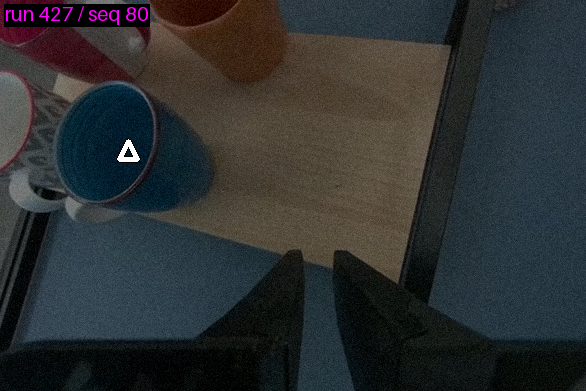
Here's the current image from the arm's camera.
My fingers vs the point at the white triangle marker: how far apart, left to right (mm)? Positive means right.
-144
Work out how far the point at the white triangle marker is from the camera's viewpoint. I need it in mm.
301
